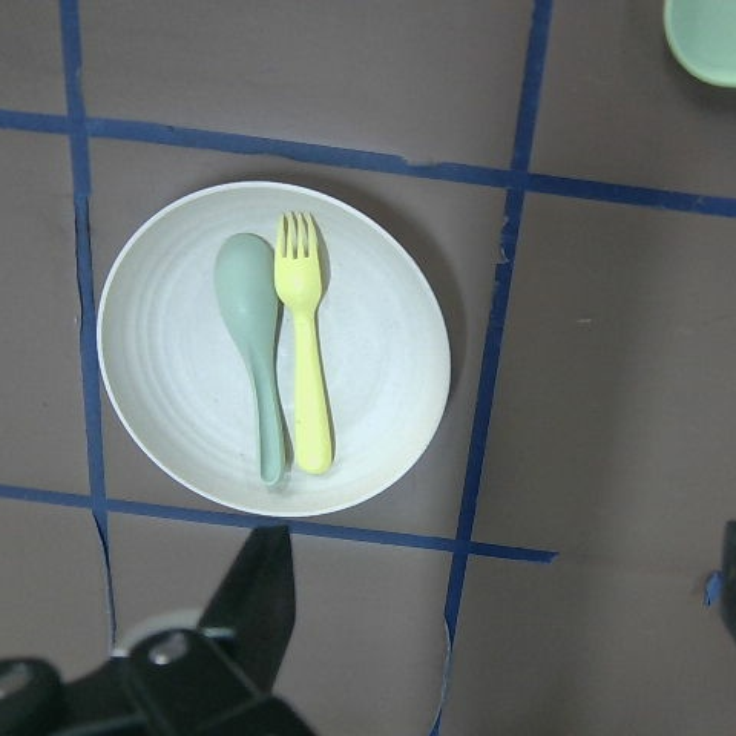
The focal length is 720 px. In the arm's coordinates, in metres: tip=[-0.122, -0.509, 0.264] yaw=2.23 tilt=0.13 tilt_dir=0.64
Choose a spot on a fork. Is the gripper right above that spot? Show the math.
Fork: pixel (296, 252)
Where the gripper would land: (484, 281)
Gap right in the picture ≈ -0.103 m
Gap up in the picture ≈ 0.020 m
Picture right, in the arm's axes = (cos(yaw), sin(yaw)) = (cos(2.23), sin(2.23)) = (-0.612, 0.790)
Picture up, in the arm's axes = (-sin(yaw), cos(yaw)) = (-0.790, -0.612)
Move = gap right · picture right + gap up · picture up = -0.103 · (-0.612, 0.790) + 0.020 · (-0.790, -0.612) = (0.047, -0.094) m
Target = tip + move = (-0.122, -0.509) + (0.047, -0.094) = (-0.075, -0.603) m
Length of the move = √(0.047² + (-0.094)²) = 0.105 m
Lined up (within 0.02 m)? 0.105 ≥ 0.02, so no
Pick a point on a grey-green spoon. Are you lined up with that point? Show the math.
Grey-green spoon: pixel (246, 259)
Where the gripper would land: (484, 281)
Gap right in the picture ≈ -0.132 m
Gap up in the picture ≈ 0.017 m
Picture right, in the arm's axes = (cos(yaw), sin(yaw)) = (cos(2.23), sin(2.23)) = (-0.612, 0.790)
Picture up, in the arm's axes = (-sin(yaw), cos(yaw)) = (-0.790, -0.612)
Move = gap right · picture right + gap up · picture up = -0.132 · (-0.612, 0.790) + 0.017 · (-0.790, -0.612) = (0.067, -0.115) m
Target = tip + move = (-0.122, -0.509) + (0.067, -0.115) = (-0.055, -0.624) m
Length of the move = √(0.067² + (-0.115)²) = 0.133 m
Lined up (within 0.02 m)? 0.133 ≥ 0.02, so no
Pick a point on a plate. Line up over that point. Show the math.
Plate: pixel (177, 384)
Where the gripper would land: (484, 281)
Gap right in the picture ≈ -0.184 m
Gap up in the picture ≈ -0.058 m
Picture right, in the arm's axes = (cos(yaw), sin(yaw)) = (cos(2.23), sin(2.23)) = (-0.612, 0.790)
Picture up, in the arm's axes = (-sin(yaw), cos(yaw)) = (-0.790, -0.612)
Move = gap right · picture right + gap up · picture up = -0.184 · (-0.612, 0.790) + (-0.058) · (-0.790, -0.612) = (0.158, -0.110) m
Target = tip + move = (-0.122, -0.509) + (0.158, -0.110) = (0.036, -0.619) m
Length of the move = √(0.158² + (-0.110)²) = 0.193 m
Already lined up (within 0.02 m)? 0.193 ≥ 0.02, so no
